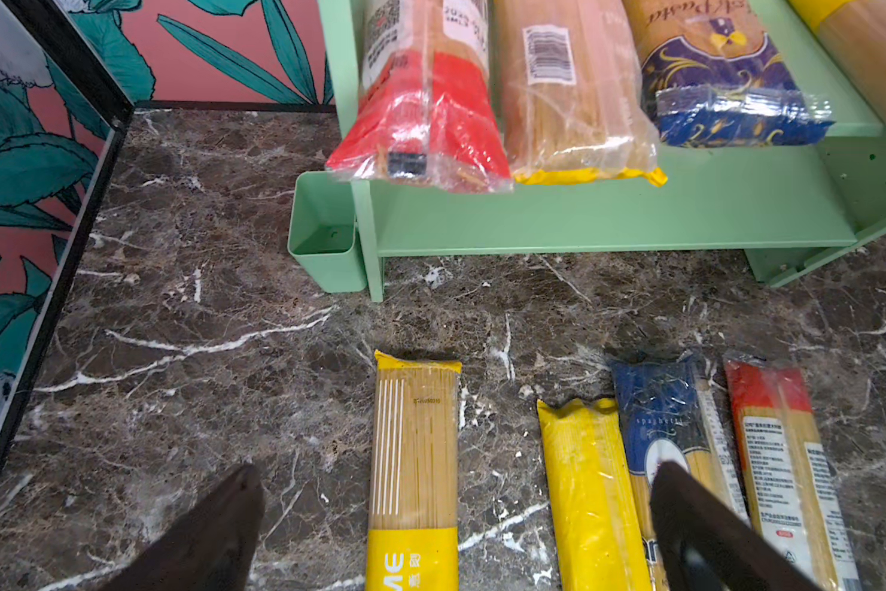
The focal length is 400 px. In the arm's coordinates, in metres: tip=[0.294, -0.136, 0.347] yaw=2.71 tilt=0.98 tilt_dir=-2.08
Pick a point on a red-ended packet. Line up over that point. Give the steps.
Red-ended packet: at (424, 138)
Spot straight below the gripper: (412, 494)
Gap right in the image: about -0.009 m (as if seen from straight overhead; perspective puts the point's pixel right of the landing spot)
Gap up in the image: about 0.124 m
Image right, in the arm's axes = (cos(yaw), sin(yaw)) = (cos(2.71), sin(2.71)) = (-0.908, 0.418)
Image up, in the arm's axes = (-sin(yaw), cos(yaw)) = (-0.418, -0.908)
Move = gap right * image right + gap up * image up = -0.009 * (-0.908, 0.418) + 0.124 * (-0.418, -0.908) = (-0.044, -0.116) m
Target = tip + move = (0.294, -0.136) + (-0.044, -0.116) = (0.250, -0.252) m
Length of the move = sqrt((-0.044)^2 + (-0.116)^2) = 0.124 m
Already lined up (within 0.02 m)? 0.124 >= 0.02, so no
